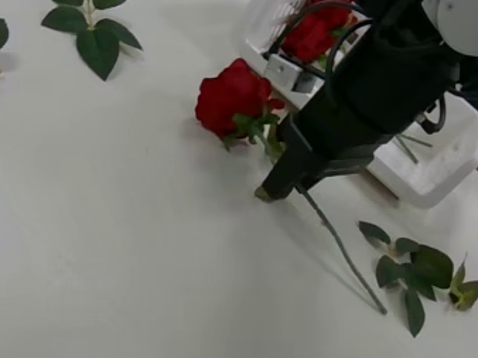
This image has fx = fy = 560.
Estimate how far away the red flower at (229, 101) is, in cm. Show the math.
True size ≈ 8.5 cm
Edge pixels: (198, 121), (265, 79)
Size in the image = √((265 - 198)² + (121 - 79)²) = 79 px
Distance from the camera = focal length × true size / size in the image = 560 × 8.5 / 79 = 60.3 cm
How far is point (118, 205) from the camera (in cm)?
45.8
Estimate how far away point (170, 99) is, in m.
0.61
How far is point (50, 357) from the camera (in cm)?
33.9
